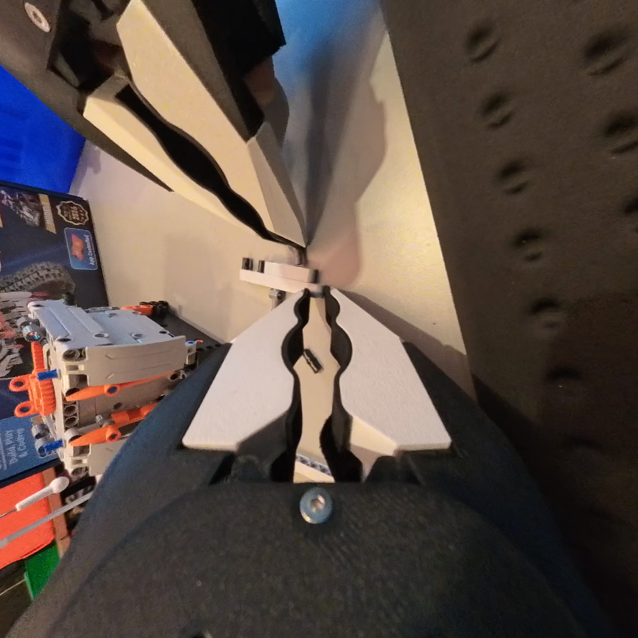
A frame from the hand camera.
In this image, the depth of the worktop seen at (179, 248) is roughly 24.2 centimetres.
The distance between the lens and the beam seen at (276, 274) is 16.9 centimetres.
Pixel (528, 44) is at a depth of 7.9 centimetres.
